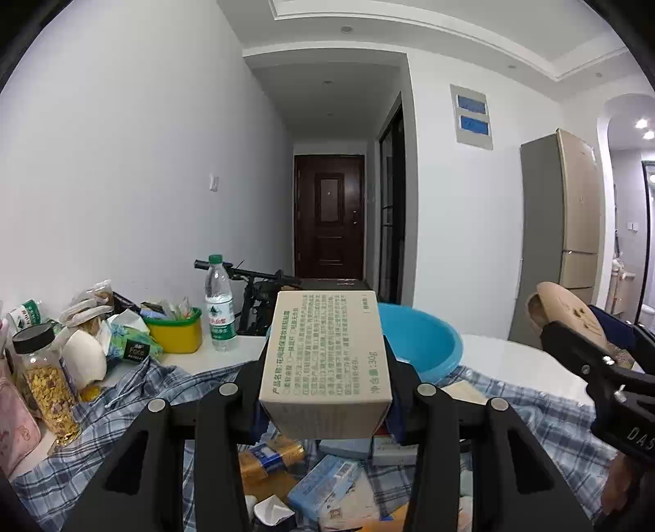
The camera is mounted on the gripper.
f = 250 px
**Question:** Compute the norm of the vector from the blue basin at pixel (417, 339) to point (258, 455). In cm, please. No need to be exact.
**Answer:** 39 cm.

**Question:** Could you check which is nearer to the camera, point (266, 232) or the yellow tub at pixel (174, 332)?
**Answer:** The yellow tub at pixel (174, 332).

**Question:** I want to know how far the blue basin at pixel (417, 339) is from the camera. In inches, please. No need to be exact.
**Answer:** 20 in.

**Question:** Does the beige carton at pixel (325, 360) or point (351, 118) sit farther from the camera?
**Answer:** Point (351, 118).

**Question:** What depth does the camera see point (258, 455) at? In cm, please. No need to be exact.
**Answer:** 23 cm.

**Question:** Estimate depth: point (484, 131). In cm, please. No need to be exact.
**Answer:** 138 cm.

